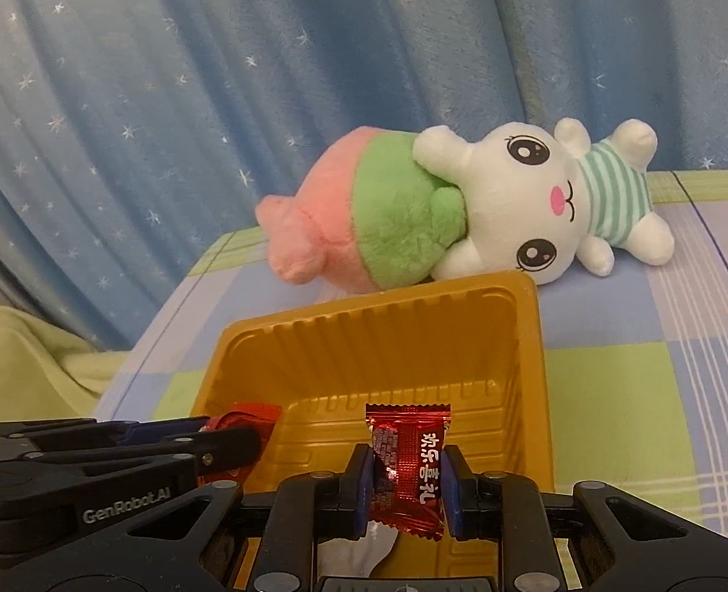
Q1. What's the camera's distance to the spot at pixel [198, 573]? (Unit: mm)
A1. I'd estimate 54 millimeters.

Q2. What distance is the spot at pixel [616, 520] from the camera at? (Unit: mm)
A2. 63 millimeters from the camera.

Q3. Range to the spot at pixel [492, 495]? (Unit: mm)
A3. The camera is 88 millimeters from the spot at pixel [492, 495].

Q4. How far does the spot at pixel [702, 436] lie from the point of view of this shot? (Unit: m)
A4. Estimated at 0.186 meters.

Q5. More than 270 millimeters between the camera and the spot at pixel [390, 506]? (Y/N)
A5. N.

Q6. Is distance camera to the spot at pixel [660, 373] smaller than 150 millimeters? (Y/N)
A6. N.

